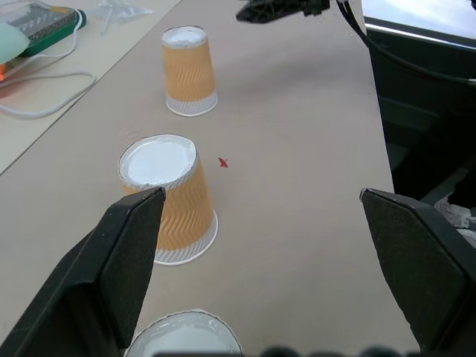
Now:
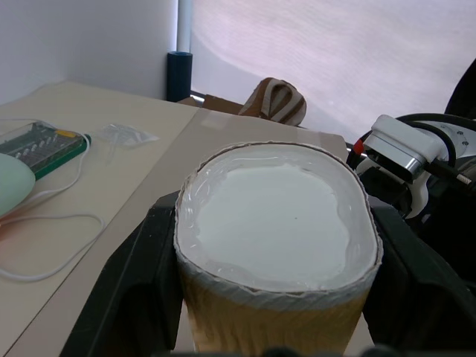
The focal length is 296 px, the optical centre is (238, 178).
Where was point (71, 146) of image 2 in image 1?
[65, 21]
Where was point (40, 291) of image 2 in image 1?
[43, 123]
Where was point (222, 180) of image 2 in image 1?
moved
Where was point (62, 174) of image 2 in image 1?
[61, 45]
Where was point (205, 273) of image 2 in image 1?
moved
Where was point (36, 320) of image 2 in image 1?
[40, 140]
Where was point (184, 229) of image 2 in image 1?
moved
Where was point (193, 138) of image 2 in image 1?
[188, 8]
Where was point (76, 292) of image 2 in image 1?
[71, 123]
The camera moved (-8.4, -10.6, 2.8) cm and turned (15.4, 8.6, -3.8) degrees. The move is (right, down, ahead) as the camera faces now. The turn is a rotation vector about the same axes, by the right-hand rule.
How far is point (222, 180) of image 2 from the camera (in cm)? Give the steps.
Match in image 1: it moved, so can't triangulate
Estimated depth ≈ 8.3 cm
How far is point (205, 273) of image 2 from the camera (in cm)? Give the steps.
Match in image 1: it moved, so can't triangulate
Estimated depth ≈ 6.1 cm
